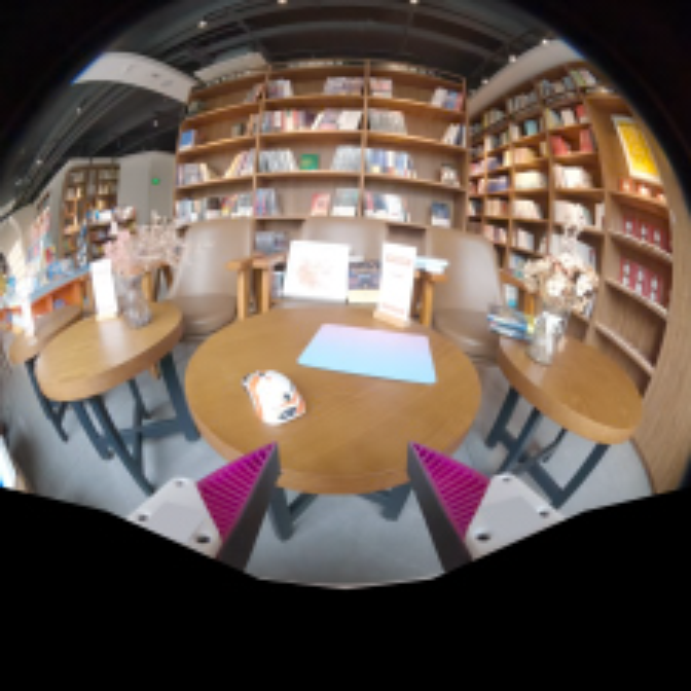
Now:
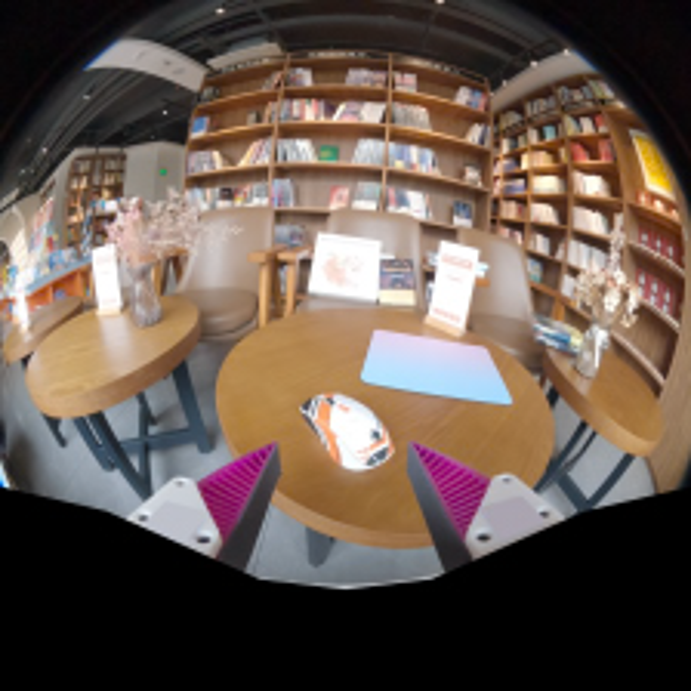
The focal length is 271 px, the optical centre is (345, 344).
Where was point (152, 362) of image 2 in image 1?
[142, 353]
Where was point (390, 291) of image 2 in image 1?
[358, 291]
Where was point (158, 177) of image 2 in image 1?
[151, 186]
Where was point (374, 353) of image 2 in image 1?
[316, 342]
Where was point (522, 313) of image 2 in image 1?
[491, 306]
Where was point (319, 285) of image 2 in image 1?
[293, 288]
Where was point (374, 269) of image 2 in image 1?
[343, 271]
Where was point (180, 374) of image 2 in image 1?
[169, 373]
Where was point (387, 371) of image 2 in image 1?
[322, 356]
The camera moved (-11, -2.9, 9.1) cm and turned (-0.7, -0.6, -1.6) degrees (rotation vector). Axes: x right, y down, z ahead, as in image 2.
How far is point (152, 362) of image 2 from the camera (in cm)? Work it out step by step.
In image 1: (142, 353)
Lens distortion: too large to triangulate
Estimated depth ≈ 38.8 cm
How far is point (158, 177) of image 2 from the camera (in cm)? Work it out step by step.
In image 1: (151, 186)
Lens distortion: too large to triangulate
Estimated depth ≈ 403.4 cm
